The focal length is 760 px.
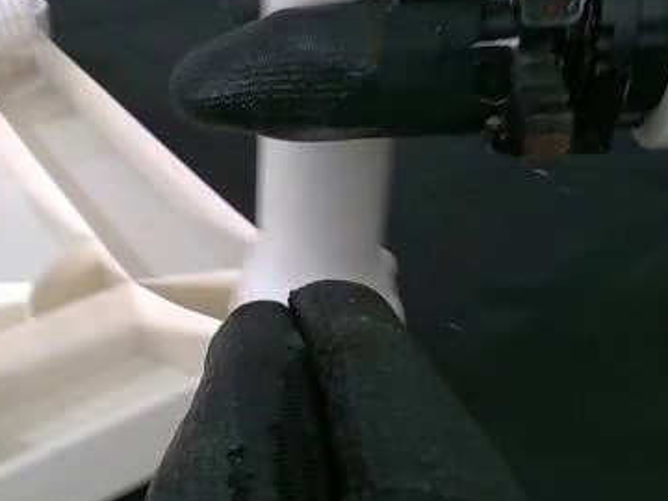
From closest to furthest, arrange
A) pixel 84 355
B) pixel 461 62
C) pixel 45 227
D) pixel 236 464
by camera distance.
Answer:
pixel 236 464, pixel 461 62, pixel 84 355, pixel 45 227

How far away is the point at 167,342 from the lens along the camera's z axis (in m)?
0.235

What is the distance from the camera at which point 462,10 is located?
0.157 metres

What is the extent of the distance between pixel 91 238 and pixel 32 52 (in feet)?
0.617

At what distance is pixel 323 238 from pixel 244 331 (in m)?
0.127

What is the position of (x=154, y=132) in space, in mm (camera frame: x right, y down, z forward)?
(-100, -66, 416)

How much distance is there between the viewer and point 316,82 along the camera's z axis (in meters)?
0.160

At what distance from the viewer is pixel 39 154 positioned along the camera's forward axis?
1.244ft

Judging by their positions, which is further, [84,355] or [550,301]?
[550,301]

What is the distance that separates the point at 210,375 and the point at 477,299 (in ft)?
0.835

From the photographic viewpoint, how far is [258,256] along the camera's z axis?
22.5cm

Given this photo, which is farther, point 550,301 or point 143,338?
point 550,301

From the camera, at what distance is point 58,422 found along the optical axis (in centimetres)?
21.6

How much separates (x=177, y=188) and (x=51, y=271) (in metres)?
0.105

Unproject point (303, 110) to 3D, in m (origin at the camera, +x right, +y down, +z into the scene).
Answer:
(-0.007, -0.030, 0.163)

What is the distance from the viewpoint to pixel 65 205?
0.962ft

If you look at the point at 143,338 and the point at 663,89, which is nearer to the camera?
the point at 663,89

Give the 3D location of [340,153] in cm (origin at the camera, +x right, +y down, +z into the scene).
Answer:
(0.1, -2.4, 19.2)

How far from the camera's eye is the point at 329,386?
0.073m

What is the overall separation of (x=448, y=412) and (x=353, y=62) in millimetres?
103

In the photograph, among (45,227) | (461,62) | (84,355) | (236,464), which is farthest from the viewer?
(45,227)

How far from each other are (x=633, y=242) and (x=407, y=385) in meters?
0.319

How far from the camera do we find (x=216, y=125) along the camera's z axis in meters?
0.175
